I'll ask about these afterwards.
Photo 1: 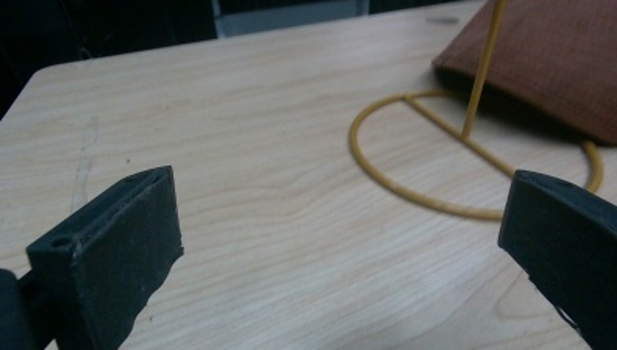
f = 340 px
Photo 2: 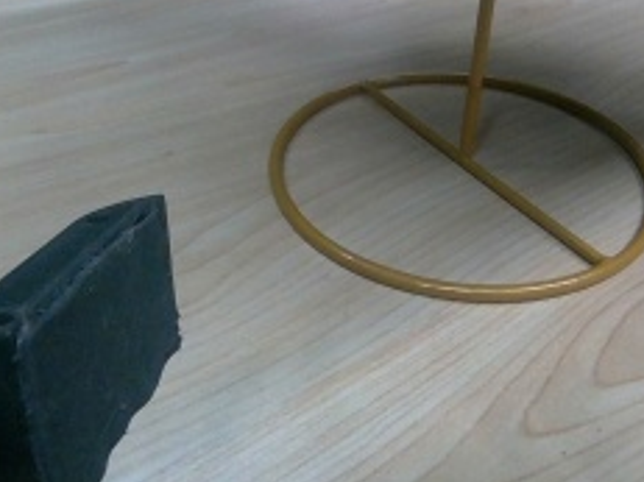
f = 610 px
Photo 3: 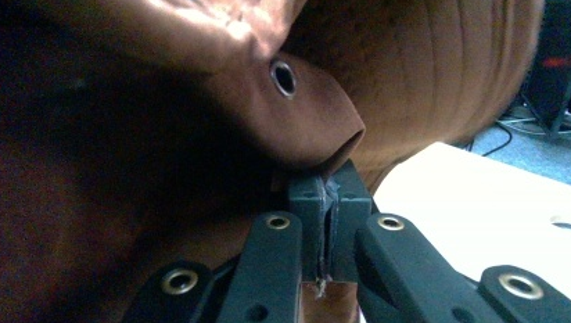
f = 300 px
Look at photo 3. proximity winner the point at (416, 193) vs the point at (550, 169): the point at (416, 193)
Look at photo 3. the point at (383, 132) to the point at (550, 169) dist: 1703 millimetres
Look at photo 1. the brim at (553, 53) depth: 240 millimetres
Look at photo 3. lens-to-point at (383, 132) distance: 158 millimetres
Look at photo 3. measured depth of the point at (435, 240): 392 millimetres
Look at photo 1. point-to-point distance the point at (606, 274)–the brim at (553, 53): 237 millimetres
